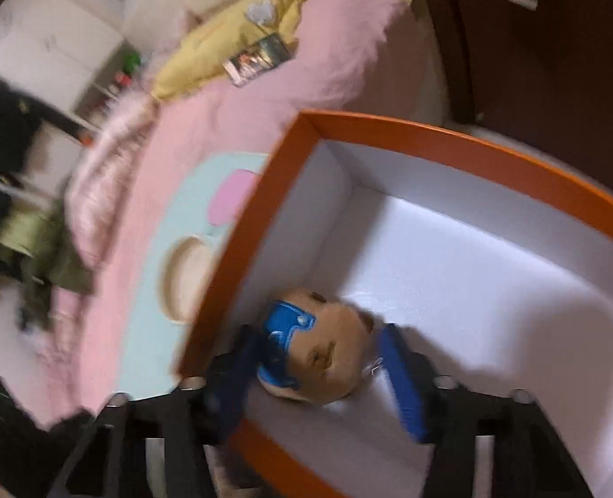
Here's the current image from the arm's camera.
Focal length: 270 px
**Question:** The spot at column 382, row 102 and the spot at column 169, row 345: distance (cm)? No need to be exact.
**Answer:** Around 51 centimetres

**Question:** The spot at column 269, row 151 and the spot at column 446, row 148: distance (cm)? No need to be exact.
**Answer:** Around 34 centimetres

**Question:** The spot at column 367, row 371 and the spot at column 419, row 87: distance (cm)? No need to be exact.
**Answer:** Around 65 centimetres

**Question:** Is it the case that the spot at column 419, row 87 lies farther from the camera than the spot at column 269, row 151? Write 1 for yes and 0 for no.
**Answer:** 1

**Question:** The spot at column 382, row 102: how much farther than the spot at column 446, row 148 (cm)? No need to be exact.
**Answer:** Around 36 centimetres

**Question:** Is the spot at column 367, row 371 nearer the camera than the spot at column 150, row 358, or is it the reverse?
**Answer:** The spot at column 367, row 371

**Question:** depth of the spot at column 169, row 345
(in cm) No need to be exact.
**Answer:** Around 22 centimetres

